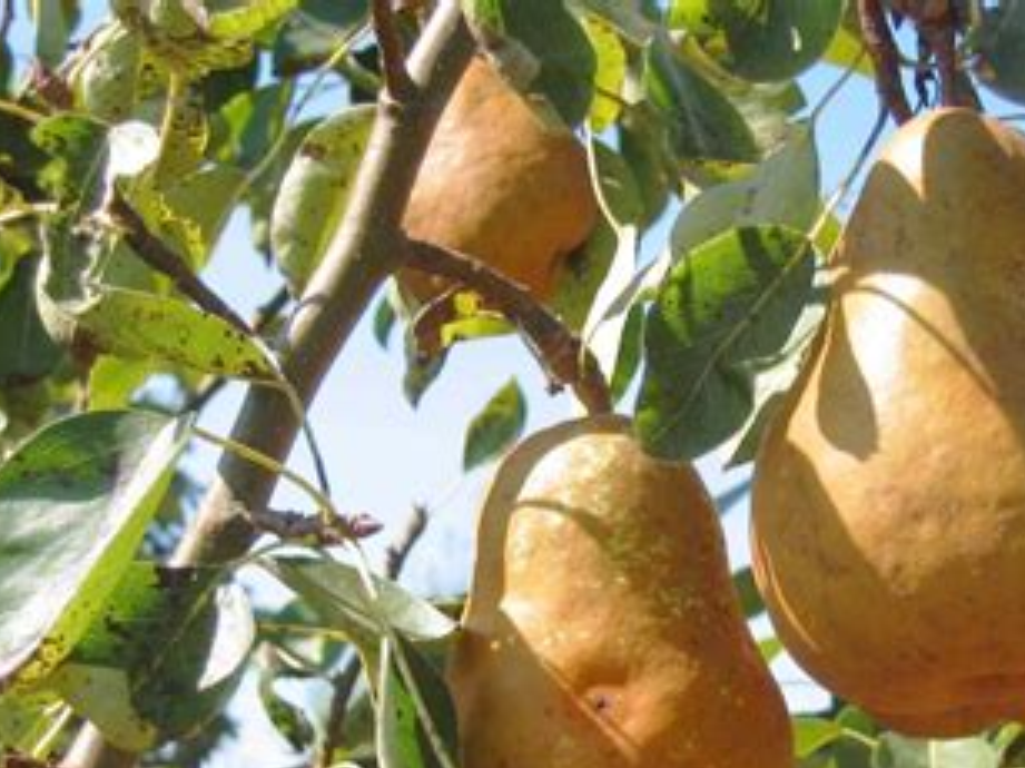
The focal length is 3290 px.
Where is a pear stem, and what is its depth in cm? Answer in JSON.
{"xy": [522, 315], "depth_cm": 70.9}
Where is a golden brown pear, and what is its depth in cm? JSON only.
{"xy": [956, 445], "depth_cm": 58.4}
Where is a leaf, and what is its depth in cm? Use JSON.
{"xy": [58, 535], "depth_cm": 60.5}
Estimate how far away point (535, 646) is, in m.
0.650
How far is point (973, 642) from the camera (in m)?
0.580
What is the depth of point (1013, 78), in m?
0.661
